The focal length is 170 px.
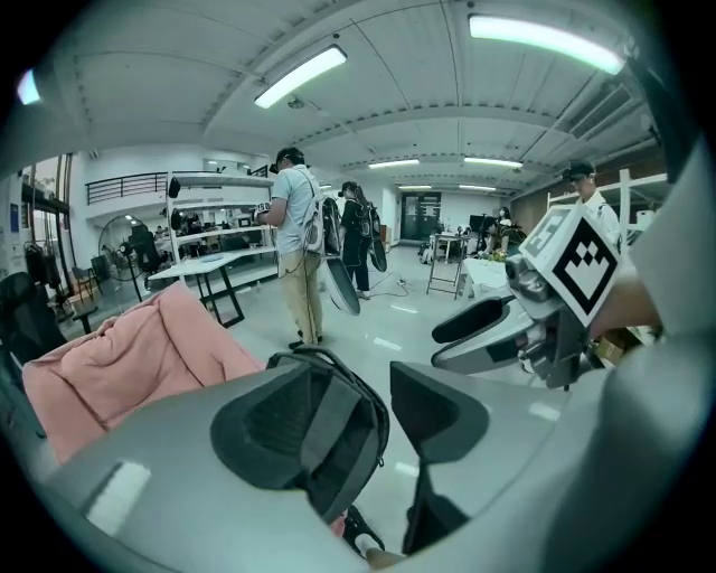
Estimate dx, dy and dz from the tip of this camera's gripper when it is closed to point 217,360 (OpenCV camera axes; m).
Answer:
(-0.434, 0.191, 0.306)

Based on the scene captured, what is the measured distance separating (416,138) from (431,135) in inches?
12.38

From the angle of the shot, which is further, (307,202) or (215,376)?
(307,202)

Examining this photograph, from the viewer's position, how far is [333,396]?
0.292m

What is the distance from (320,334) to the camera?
151.4 centimetres

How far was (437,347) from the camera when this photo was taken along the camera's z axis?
1433 millimetres

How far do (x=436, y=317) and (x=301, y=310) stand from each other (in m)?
1.597

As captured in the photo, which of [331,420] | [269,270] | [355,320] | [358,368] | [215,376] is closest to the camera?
[331,420]

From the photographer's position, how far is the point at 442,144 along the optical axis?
9.554 ft

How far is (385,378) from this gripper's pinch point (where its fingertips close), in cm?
122.8

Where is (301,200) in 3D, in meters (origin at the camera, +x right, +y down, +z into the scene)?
(-0.326, -0.516, 0.972)

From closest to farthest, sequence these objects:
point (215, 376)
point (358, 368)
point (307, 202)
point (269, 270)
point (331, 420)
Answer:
point (331, 420)
point (215, 376)
point (307, 202)
point (358, 368)
point (269, 270)

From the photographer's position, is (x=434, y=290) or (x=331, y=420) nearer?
(x=331, y=420)

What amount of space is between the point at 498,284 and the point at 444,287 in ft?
7.810

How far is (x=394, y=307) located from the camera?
7.173 ft

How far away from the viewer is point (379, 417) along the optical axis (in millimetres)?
284

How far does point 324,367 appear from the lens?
0.328 metres

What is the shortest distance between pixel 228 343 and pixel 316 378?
0.345 meters

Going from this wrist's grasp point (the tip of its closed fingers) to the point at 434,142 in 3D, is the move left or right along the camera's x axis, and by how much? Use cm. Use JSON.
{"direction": "right", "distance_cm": 178.2}

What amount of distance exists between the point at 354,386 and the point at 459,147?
4823 millimetres

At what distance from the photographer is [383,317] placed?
195.4 cm

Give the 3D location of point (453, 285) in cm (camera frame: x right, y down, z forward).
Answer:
(187.7, 5.4, 289.5)

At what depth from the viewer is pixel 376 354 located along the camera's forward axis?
1377mm

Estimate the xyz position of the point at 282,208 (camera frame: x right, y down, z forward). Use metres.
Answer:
(-0.436, -0.457, 0.942)

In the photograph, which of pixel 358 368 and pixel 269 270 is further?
pixel 269 270

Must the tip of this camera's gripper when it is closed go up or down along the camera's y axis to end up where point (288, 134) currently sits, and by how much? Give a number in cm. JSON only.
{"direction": "up", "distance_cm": 308.4}

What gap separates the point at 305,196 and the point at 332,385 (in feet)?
3.413
